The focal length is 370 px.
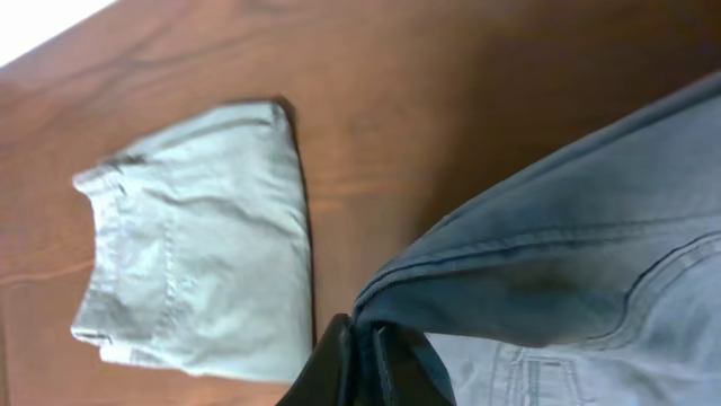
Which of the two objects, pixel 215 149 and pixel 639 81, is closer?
pixel 639 81

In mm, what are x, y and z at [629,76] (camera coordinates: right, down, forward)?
(209, -100, 284)

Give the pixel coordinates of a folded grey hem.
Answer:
(541, 281)

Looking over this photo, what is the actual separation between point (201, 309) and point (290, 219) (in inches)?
5.42

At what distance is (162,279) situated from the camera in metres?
0.402

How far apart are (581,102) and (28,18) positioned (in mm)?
707

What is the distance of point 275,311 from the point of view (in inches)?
13.92

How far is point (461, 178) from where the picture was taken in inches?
12.83

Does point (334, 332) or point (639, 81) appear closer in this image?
point (334, 332)

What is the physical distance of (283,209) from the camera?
365 millimetres

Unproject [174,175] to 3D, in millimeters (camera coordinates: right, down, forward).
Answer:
(-210, -31, 404)

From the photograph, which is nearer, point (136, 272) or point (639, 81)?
point (639, 81)

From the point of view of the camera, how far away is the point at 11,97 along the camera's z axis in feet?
1.857

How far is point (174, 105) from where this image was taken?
0.447 metres

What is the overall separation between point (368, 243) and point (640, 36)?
279 mm

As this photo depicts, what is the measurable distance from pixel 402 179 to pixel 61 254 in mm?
497

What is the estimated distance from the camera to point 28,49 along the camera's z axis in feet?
1.833

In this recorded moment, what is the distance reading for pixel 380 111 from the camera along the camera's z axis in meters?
0.355
